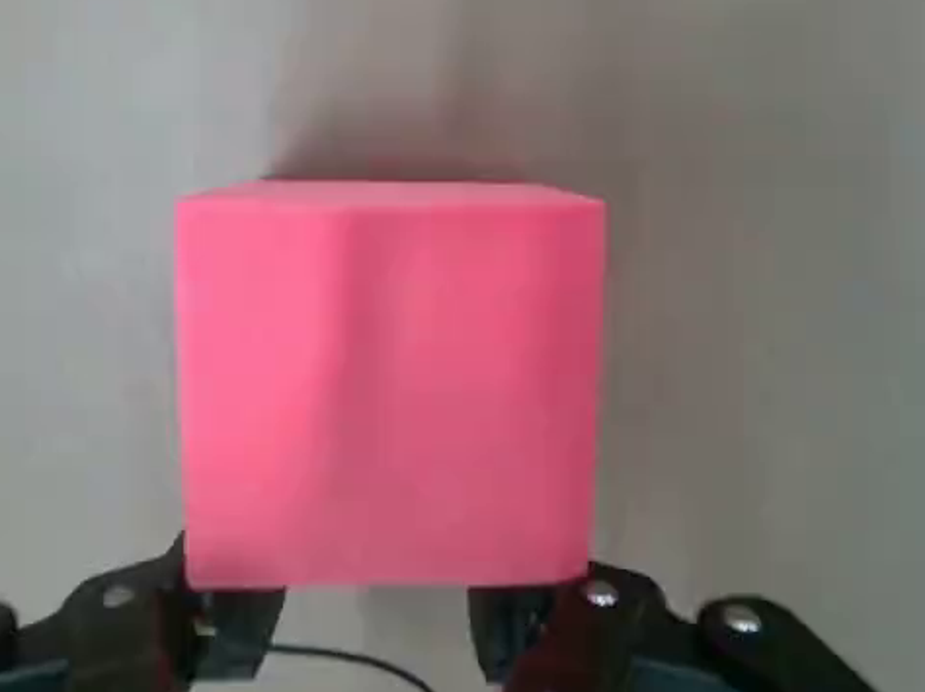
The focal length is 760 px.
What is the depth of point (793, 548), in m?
0.185
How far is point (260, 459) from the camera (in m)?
0.103
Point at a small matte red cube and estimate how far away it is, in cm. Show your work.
Position in the image: (389, 342)
Edge pixels: (180, 384), (596, 384)
Apparent size = 596 - 180 = 416 px
True size ≈ 5.7 cm
Depth = focal length * true size / apparent size = 760 * 5.7 / 416 = 10.4 cm
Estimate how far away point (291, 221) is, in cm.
9.9
